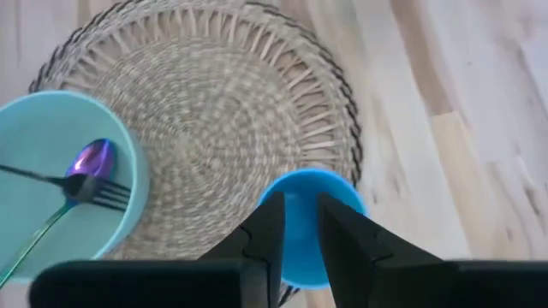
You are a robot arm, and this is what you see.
Operator: How much farther into the scene does point (317,49) lie than the purple-headed spoon at (92,160)? I need it in cm.
Robot: The gap is 4.5cm.
Operator: How far does the dark fork at (108,197) sit from point (542,256)? I need it in cm.
Robot: Just about 42.9cm.
Operator: From this vantage point, how far off is point (542,256)? I need it in cm.
Robot: Around 26.9cm.
Operator: Estimate the real-world distance between point (306,121) and the purple-headed spoon at (92,160). I need it in cm.
Robot: roughly 21.4cm
Operator: Between point (203,251) and point (145,176), what's the distance? I need it in cm.
Robot: About 9.2cm, straight-line.
Operator: Using depth, how far is point (188,134) from point (317,49)? I need it in cm.
Robot: It comes to 17.0cm.
Operator: Depth reading at the dark fork at (108,197)? I need it in cm.
Robot: I'd say 26.7cm.
